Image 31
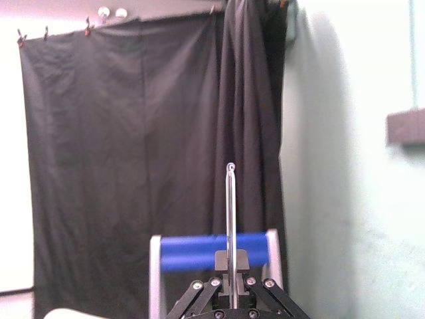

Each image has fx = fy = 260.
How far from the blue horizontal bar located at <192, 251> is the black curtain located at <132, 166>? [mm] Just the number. 840
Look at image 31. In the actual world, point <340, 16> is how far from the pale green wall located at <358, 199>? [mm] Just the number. 676
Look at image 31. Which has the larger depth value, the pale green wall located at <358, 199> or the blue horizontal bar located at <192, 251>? pale green wall
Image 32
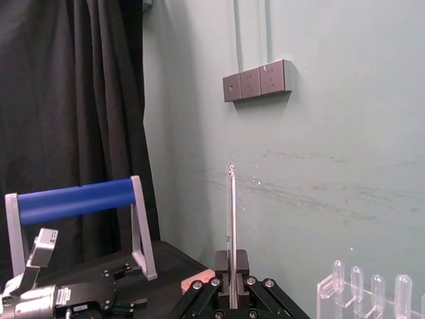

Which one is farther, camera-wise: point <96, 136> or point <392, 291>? point <96, 136>
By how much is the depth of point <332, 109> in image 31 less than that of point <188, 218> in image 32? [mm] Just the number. 330
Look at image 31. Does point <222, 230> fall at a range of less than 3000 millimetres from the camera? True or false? true
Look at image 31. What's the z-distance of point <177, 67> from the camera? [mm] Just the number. 1320
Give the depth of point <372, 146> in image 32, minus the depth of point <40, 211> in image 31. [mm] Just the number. -789
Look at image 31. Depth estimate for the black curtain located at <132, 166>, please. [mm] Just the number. 1341
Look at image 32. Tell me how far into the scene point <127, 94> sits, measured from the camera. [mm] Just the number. 1035
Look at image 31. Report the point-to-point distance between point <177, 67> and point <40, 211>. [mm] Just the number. 1064
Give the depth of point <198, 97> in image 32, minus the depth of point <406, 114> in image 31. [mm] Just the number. 457
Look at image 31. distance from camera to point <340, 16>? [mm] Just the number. 965
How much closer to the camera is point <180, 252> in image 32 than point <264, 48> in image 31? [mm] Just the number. 213
